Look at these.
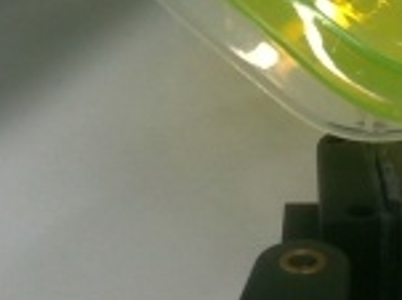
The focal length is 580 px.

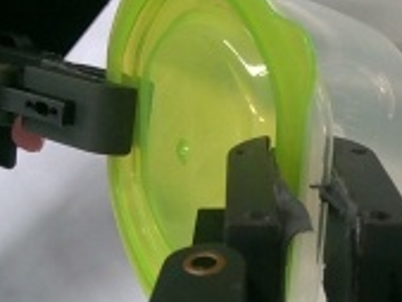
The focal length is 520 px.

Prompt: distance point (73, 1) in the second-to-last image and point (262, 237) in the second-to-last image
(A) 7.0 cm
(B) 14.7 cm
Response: (A) 7.0 cm

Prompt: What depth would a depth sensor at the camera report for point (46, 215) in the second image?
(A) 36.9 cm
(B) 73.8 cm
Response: (A) 36.9 cm

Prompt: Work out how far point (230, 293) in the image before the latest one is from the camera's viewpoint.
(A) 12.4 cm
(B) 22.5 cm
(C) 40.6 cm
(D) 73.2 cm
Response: (A) 12.4 cm

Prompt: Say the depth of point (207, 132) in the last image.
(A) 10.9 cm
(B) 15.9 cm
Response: (B) 15.9 cm

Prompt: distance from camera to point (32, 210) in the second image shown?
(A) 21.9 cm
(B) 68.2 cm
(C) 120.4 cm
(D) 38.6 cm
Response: (D) 38.6 cm

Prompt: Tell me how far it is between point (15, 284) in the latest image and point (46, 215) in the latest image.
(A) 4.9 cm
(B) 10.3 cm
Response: (A) 4.9 cm

